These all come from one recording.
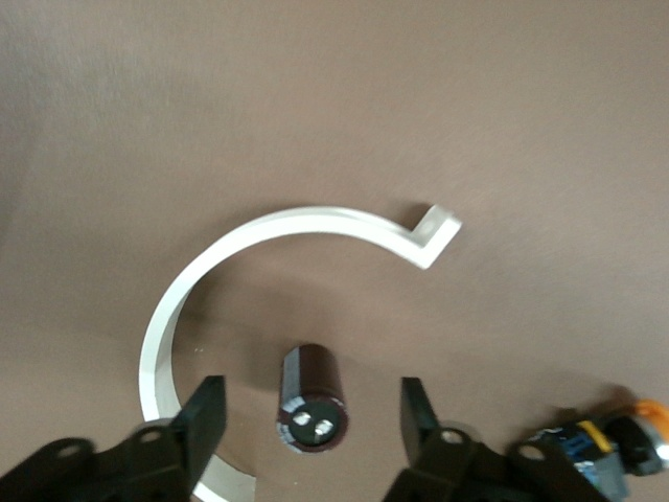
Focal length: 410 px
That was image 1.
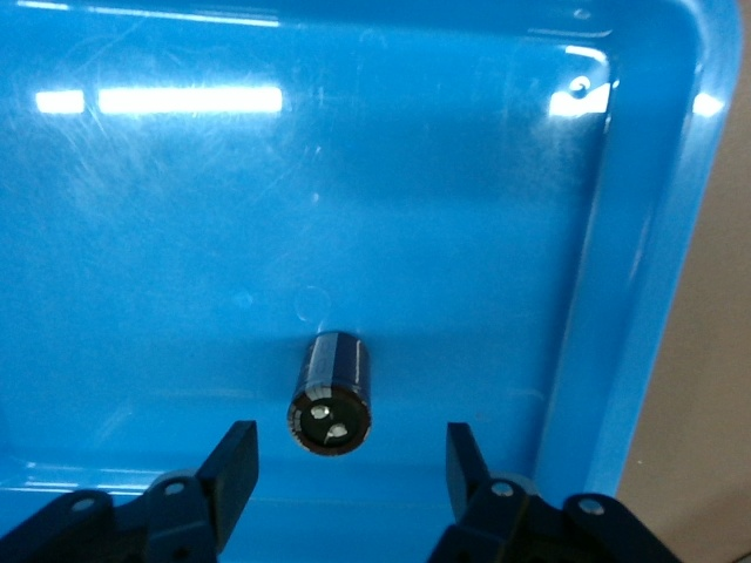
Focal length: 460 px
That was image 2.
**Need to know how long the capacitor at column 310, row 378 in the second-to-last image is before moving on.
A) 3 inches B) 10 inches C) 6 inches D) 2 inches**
D

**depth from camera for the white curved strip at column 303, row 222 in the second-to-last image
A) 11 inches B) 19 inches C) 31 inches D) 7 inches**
D

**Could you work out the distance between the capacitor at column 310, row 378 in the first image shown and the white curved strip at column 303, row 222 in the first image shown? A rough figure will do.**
3 inches

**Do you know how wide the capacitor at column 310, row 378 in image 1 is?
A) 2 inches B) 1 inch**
B

